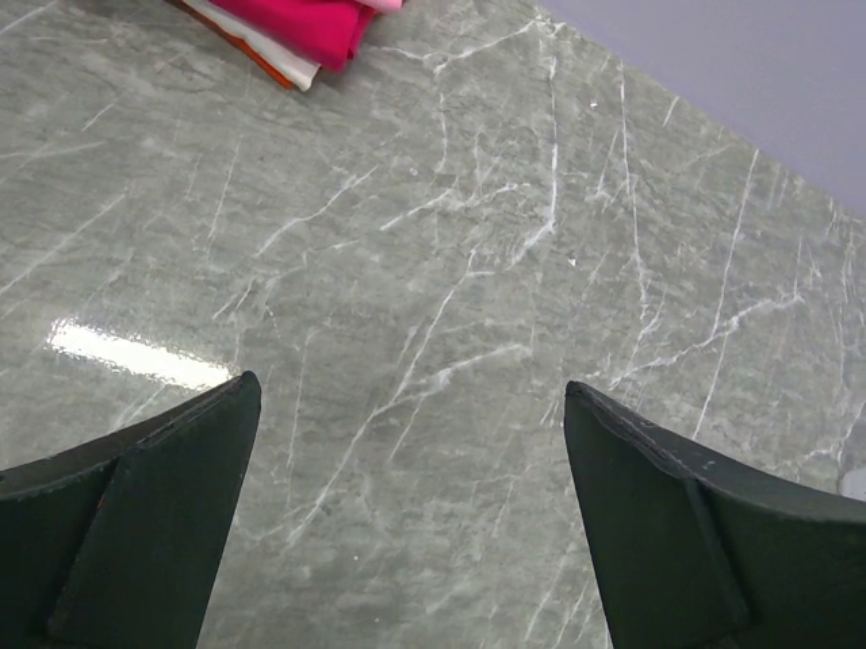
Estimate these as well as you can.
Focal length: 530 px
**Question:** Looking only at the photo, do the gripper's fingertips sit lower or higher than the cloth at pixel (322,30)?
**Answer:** Lower

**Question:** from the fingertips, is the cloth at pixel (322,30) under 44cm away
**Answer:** Yep

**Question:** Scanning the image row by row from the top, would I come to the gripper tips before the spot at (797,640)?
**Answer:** Yep

